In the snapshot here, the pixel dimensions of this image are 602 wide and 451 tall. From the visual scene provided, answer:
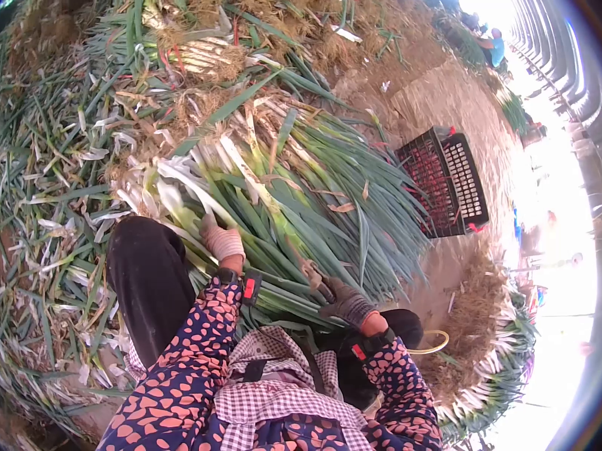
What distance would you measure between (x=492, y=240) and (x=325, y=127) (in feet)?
5.83

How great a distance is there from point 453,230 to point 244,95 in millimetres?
982

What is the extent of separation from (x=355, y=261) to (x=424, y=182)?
2.019 ft

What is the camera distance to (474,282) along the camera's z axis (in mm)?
1158

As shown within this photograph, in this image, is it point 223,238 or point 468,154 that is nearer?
point 223,238

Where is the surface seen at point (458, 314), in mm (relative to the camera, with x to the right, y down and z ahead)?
(970, 532, 1086)

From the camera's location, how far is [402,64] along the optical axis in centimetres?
140.1

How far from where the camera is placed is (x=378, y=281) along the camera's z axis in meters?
0.80

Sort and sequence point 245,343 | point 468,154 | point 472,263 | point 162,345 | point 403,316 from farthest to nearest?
point 472,263
point 468,154
point 403,316
point 245,343
point 162,345

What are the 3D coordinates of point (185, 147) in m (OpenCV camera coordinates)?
(-0.328, -0.228, 0.579)

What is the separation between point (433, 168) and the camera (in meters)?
1.02

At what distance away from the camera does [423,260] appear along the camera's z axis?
3.563ft

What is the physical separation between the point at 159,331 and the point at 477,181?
55.25 inches

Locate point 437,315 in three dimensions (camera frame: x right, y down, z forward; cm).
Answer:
(80.9, 51.9, 110.7)

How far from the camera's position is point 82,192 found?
20.36 inches

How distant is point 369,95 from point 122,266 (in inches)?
53.16

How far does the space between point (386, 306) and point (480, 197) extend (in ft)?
2.53

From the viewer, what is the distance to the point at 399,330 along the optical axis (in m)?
0.51

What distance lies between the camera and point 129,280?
0.26m

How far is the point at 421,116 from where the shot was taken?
1.31 metres

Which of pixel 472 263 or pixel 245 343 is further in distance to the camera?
pixel 472 263

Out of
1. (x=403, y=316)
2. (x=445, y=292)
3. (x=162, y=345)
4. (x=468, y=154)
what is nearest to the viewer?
(x=162, y=345)

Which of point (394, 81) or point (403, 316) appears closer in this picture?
point (403, 316)
